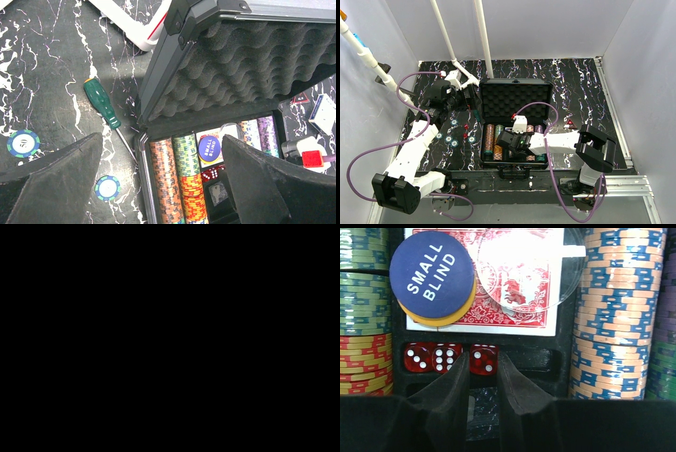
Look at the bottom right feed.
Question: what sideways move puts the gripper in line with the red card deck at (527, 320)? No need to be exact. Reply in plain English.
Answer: It's 25 mm right.

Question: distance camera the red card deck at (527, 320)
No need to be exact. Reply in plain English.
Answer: About 134 mm.

